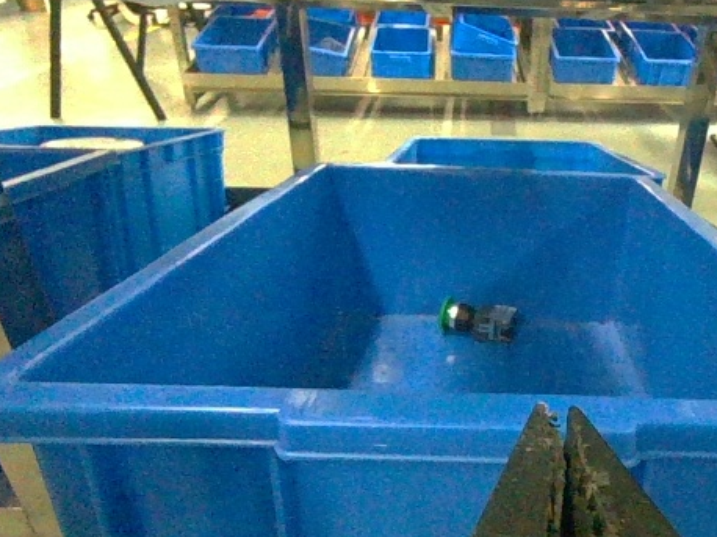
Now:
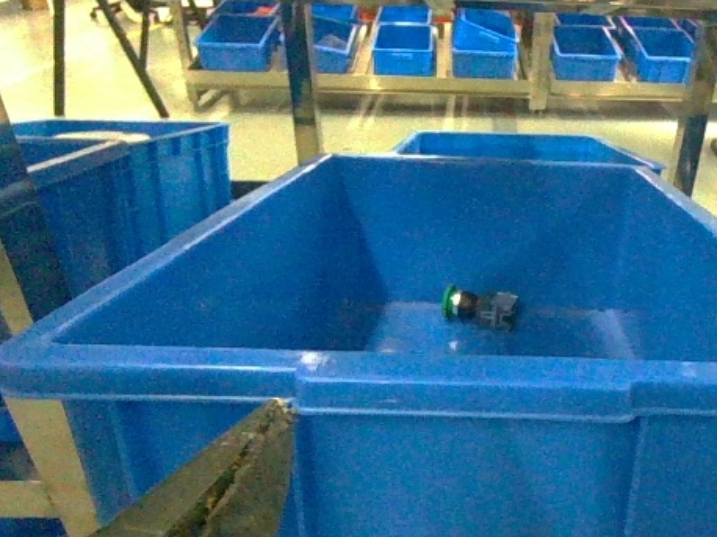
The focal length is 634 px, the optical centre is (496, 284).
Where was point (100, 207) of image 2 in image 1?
[89, 218]
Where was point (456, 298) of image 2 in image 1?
[453, 311]
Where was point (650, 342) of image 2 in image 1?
[652, 357]
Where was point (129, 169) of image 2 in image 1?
[119, 179]
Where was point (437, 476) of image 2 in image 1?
[431, 521]
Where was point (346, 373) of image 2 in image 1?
[334, 415]
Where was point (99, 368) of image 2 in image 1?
[68, 411]
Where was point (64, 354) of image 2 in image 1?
[32, 394]
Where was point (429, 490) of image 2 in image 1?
[422, 536]
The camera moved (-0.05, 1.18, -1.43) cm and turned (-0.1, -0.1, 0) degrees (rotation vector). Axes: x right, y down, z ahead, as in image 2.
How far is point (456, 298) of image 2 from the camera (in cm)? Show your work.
Match in image 1: (453, 311)
Lens distortion: small
With the camera's turn undone = (453, 311) rotated by (0.1, 0.1, 0) degrees = (454, 310)
Disparity in y = 310 - 298 = 12 px
Pixels from centre = 310 - 284 = 26 px
Depth = (focal length · move down - pixels from centre · move ahead) / disparity = (634 · 1.18 - 26 · (-1.43)) / 12 = (748.12 - (-37.18)) / 12 = 785.3 / 12 = 65.4 cm
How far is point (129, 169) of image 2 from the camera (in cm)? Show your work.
Match in image 1: (119, 179)
Lens distortion: small
With the camera's turn undone = (119, 179) rotated by (0.1, 0.1, 0) degrees = (120, 178)
Disparity in x = 120 - 129 = -9 px, too small to triangulate
Depth by eye ≈ 70.2 cm
